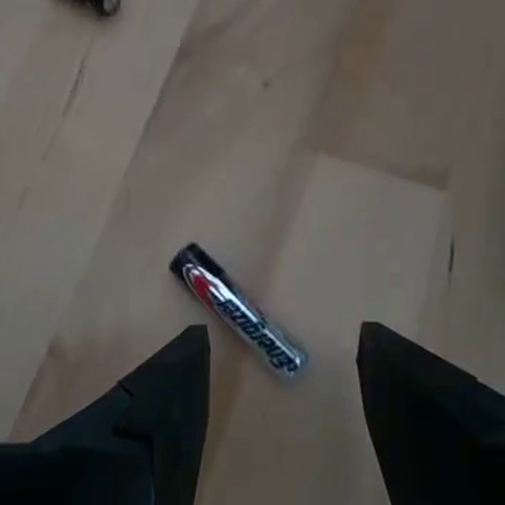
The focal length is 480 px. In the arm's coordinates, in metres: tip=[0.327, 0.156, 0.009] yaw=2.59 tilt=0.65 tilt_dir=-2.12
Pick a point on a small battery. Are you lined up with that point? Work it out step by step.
Small battery: pixel (195, 269)
Where the gripper would land if it went straight down: (271, 351)
Offset right in the picture ≈ -0.020 m
Offset up in the picture ≈ 0.022 m
Picture right, in the arm's axes = (cos(yaw), sin(yaw)) = (cos(2.59), sin(2.59)) = (-0.852, 0.524)
Picture up, in the arm's axes = (-sin(yaw), cos(yaw)) = (-0.524, -0.852)
Move = offset right × picture right + offset up × picture up = -0.020 × (-0.852, 0.524) + 0.022 × (-0.524, -0.852) = (0.006, -0.029) m
Target = tip + move = (0.327, 0.156) + (0.006, -0.029) = (0.333, 0.127) m
Distance to move = √(0.006² + (-0.029)²) = 0.030 m
Lined up (within 0.02 m)? 0.030 ≥ 0.02, so no
